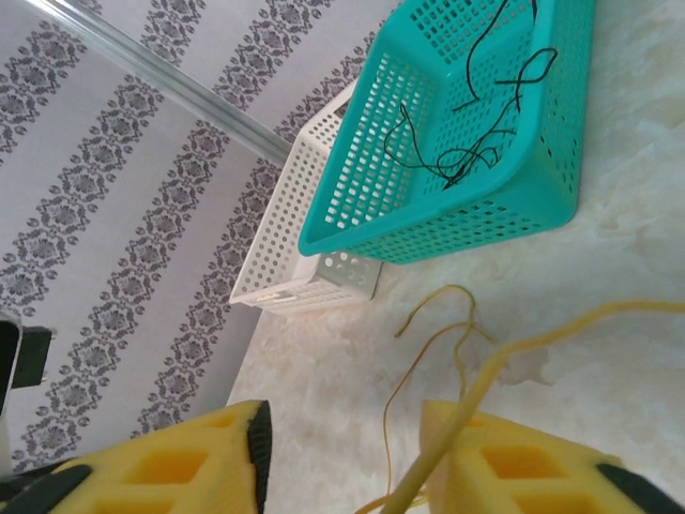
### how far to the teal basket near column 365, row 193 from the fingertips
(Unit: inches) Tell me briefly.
About 15.2 in.

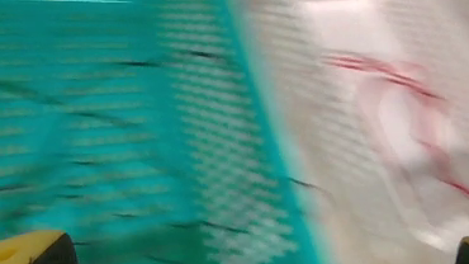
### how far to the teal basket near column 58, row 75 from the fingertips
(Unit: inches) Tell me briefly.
About 13.8 in.

